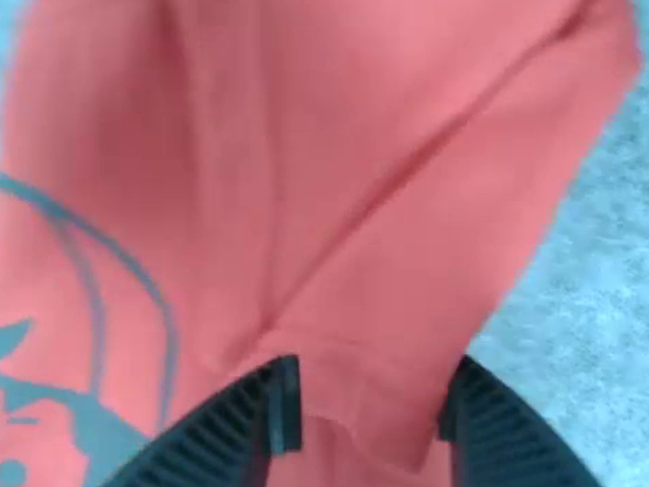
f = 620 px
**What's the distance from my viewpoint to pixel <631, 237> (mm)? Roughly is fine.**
153 millimeters

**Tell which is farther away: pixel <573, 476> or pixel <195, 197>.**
pixel <195, 197>

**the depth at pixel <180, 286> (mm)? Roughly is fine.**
154 millimeters

